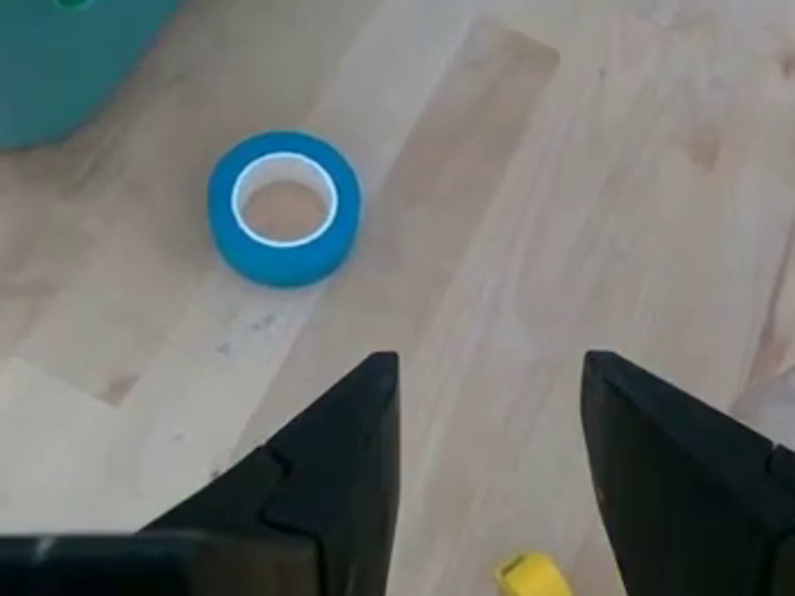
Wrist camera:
Suppose an object were set at the exact midpoint of the blue tape roll at [284, 156] and the small yellow block at [533, 581]. Would it show up left of the blue tape roll at [284, 156] in the image?
A) yes
B) no
Answer: B) no
If a spotlight sweeping sideways lit the blue tape roll at [284, 156] first and then the small yellow block at [533, 581], which way was it moving, left or right?
A) right
B) left
Answer: A) right
Sliding a ruler held flat across the picture from its bottom edge upward, which of the blue tape roll at [284, 156] or the small yellow block at [533, 581] does the ruler reach first?
A) the blue tape roll
B) the small yellow block
Answer: B) the small yellow block
